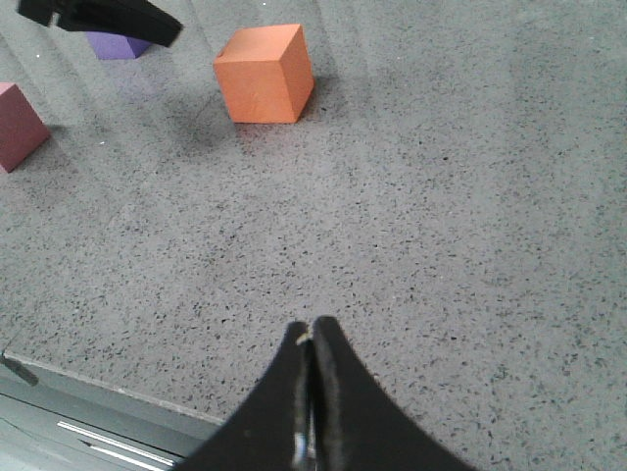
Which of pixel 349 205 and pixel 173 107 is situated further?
pixel 173 107

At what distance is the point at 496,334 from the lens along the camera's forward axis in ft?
0.81

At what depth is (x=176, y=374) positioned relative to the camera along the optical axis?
26.9cm

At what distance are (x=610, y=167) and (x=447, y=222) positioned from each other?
4.35 inches

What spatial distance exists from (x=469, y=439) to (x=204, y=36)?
528 millimetres

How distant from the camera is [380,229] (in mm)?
313

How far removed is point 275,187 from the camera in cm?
36.4

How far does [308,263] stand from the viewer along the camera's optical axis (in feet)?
1.00

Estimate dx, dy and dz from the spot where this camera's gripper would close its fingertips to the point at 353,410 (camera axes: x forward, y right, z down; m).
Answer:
(-0.041, 0.004, -0.003)

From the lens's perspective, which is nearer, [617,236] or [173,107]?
[617,236]

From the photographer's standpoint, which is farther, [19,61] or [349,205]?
[19,61]

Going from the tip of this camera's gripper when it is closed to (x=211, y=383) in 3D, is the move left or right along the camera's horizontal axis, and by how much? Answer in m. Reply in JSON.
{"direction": "left", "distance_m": 0.056}

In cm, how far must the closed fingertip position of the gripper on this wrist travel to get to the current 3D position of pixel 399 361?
14.4

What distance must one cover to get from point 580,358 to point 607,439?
0.123ft

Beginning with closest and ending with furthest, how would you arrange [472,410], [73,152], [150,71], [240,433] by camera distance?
[240,433]
[472,410]
[73,152]
[150,71]

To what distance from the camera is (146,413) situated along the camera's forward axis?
0.906 feet

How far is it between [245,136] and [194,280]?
154 millimetres

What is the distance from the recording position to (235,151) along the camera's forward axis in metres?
0.41

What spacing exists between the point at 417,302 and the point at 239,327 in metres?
0.10

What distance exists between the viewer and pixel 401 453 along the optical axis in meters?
0.06

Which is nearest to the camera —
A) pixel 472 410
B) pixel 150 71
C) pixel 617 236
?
pixel 472 410

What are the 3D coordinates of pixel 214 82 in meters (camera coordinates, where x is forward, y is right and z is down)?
(0.499, -0.099, -0.145)

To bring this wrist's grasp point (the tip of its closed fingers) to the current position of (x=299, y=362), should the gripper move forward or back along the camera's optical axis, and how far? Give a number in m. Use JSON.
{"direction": "back", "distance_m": 0.026}

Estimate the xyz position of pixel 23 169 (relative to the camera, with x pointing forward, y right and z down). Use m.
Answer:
(0.455, -0.268, -0.051)

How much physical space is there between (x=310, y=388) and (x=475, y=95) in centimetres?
35.8

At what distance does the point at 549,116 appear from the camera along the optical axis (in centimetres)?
35.6

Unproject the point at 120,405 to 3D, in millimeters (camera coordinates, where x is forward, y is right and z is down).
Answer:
(284, -111, 106)
